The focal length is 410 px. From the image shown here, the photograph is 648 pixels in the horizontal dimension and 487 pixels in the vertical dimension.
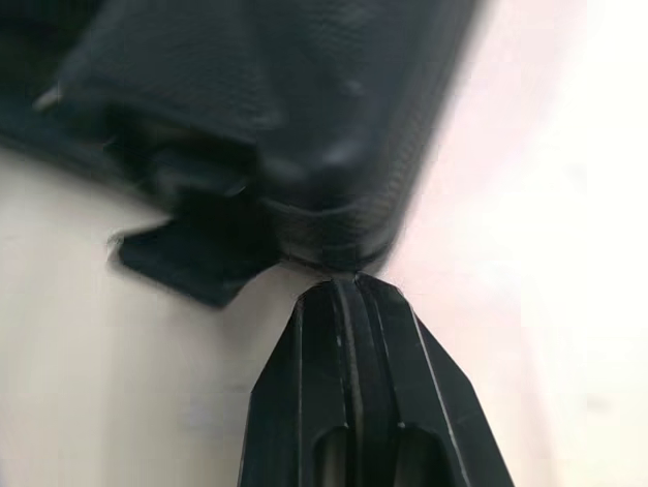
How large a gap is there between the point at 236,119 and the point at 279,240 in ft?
0.085

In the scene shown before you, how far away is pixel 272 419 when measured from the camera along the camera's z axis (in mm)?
58

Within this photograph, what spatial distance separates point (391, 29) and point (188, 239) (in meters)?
0.055

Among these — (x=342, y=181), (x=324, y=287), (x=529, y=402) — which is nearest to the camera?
(x=342, y=181)

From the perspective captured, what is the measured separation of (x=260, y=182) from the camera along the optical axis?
0.063 metres

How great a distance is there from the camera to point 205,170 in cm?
7.0

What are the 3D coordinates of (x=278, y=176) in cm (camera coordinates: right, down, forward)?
(-0.7, -1.0, 6.0)

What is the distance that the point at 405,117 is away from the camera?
0.066m

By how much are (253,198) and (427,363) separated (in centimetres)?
3.9

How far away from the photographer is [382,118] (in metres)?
0.063

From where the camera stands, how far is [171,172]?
0.239ft

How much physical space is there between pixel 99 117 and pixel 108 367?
0.085m

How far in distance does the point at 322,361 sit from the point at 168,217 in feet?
0.173

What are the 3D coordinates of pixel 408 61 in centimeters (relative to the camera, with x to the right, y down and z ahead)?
(1.4, -3.0, 6.6)

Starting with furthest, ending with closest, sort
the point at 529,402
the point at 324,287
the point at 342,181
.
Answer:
the point at 529,402
the point at 324,287
the point at 342,181

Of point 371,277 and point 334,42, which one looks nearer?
point 334,42

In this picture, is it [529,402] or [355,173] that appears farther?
[529,402]

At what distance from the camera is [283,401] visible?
6.0 cm

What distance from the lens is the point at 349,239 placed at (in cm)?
7.5

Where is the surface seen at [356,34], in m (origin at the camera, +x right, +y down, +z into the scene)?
(0.005, -0.034, 0.065)

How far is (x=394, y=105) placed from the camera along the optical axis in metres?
0.064
